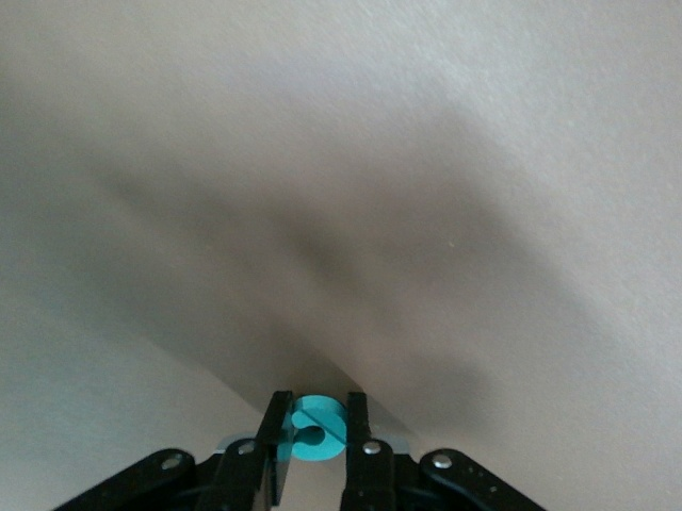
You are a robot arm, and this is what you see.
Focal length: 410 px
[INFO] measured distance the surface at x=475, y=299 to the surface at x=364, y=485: 7.2 centimeters
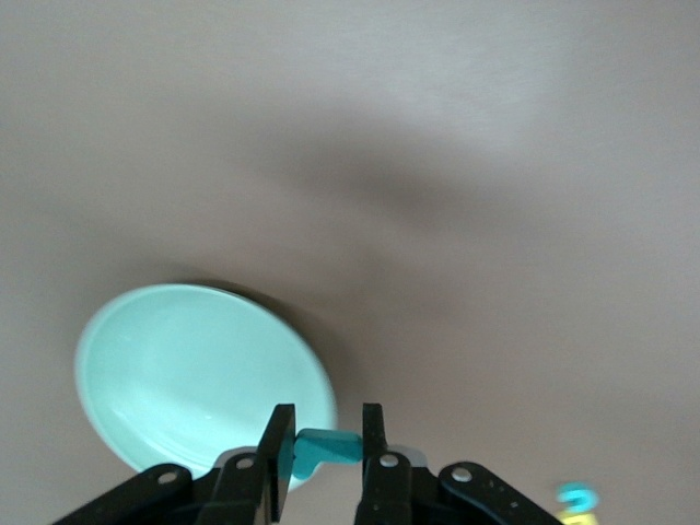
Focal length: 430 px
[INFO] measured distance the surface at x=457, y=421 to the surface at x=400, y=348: 7.9 centimeters
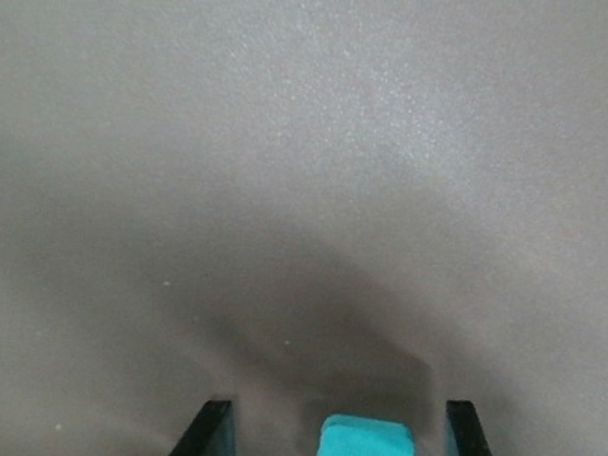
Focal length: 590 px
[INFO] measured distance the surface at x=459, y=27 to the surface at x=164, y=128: 8.4 centimeters
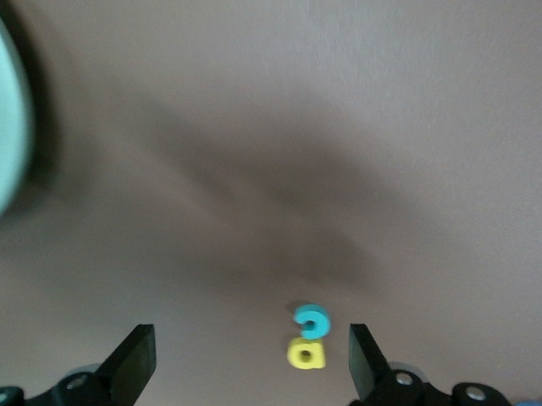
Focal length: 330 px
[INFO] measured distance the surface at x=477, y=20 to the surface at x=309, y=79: 8.9 centimeters
